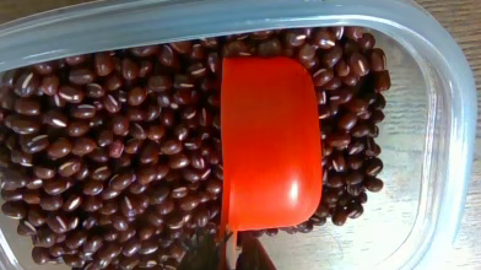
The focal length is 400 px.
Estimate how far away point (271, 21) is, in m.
0.097
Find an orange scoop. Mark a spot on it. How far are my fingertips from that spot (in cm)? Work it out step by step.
Where the fingertips would meet: pixel (231, 255), depth ≈ 9.5 cm
Orange scoop: pixel (269, 122), depth ≈ 11.4 cm
Ahead = object depth − fingertip depth = 11.4 − 9.5 = 1.9 cm
Right of the fingertips ≈ 1.1 cm
Down from the fingertips ≈ -3.1 cm
Straight-line distance = √(ahead² + right² + down²) = √(1.9² + 1.1² + (-3.1)²) = 3.8 cm
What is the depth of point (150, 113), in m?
0.130
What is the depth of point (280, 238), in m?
0.223
